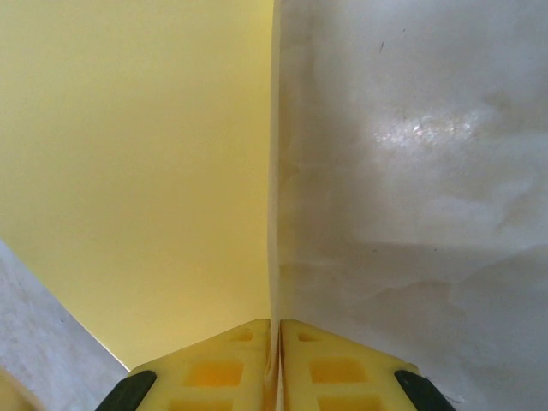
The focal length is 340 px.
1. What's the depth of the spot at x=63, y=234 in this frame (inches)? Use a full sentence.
The estimated depth of the spot at x=63, y=234 from the camera is 6.7 inches.
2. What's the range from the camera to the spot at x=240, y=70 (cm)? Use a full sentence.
The spot at x=240, y=70 appears at a camera distance of 9.8 centimeters.
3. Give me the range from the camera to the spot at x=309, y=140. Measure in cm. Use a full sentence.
The range from the camera to the spot at x=309, y=140 is 9.3 centimeters.
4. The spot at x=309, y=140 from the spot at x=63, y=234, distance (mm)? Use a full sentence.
The 3D distance between the spot at x=309, y=140 and the spot at x=63, y=234 comes to 145 millimeters.
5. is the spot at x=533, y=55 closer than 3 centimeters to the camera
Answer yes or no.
no
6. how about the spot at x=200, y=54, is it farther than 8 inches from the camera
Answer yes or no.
no
